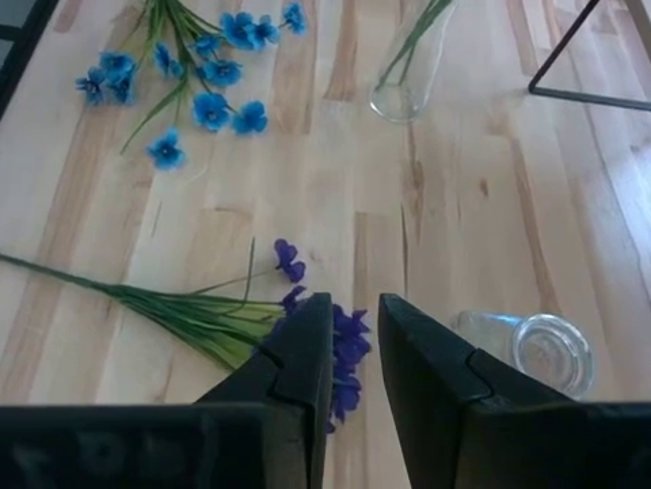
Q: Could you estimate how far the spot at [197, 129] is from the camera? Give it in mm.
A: 405
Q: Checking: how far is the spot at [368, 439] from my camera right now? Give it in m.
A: 0.312
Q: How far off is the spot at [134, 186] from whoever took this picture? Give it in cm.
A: 37.0
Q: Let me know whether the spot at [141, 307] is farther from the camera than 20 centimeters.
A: yes
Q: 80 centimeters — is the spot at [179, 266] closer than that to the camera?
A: yes
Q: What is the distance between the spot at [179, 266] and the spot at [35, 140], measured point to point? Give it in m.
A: 0.176
